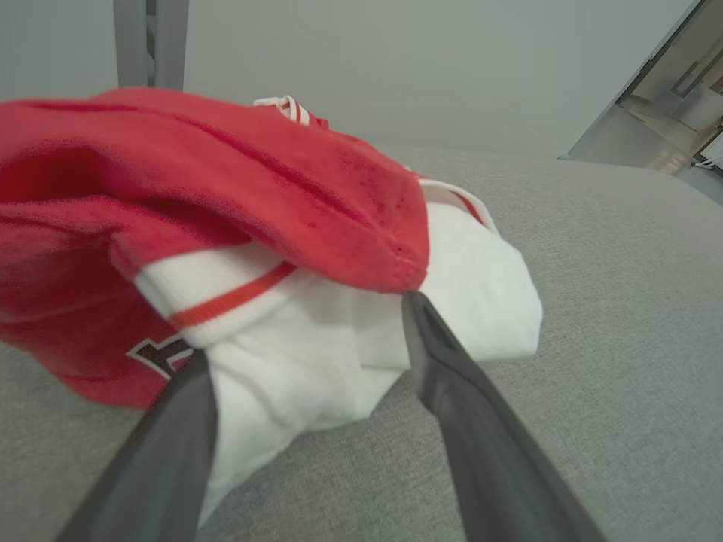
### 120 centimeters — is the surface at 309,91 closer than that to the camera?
yes

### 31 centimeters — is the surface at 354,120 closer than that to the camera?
no

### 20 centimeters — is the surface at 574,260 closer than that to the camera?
no

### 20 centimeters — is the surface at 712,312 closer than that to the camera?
no

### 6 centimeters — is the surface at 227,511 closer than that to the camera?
no

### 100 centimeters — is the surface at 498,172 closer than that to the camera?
yes

